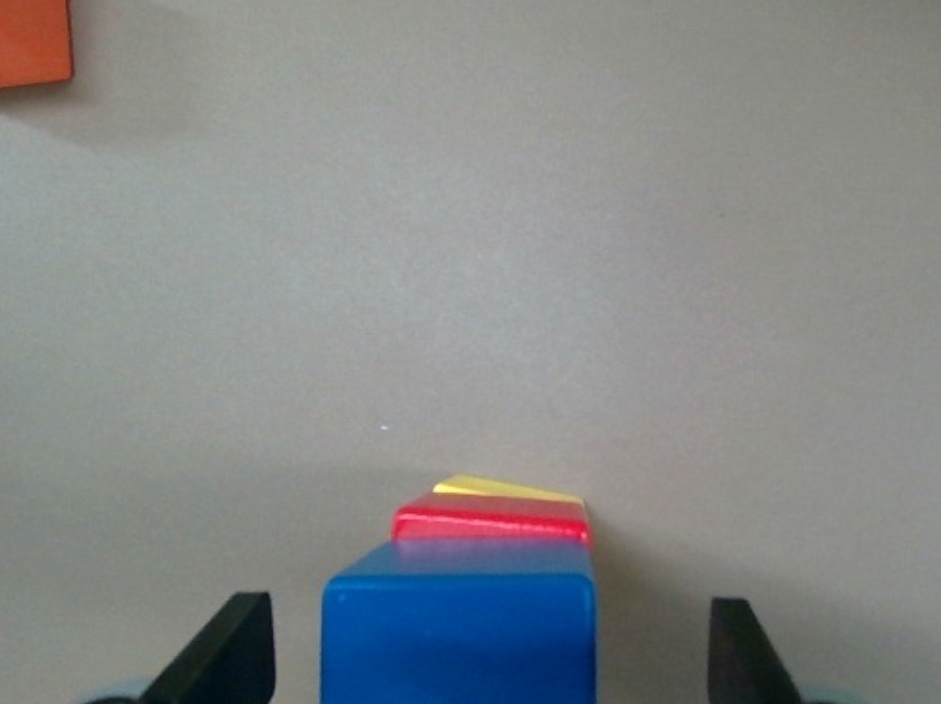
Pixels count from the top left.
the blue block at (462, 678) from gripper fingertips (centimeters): 2.2
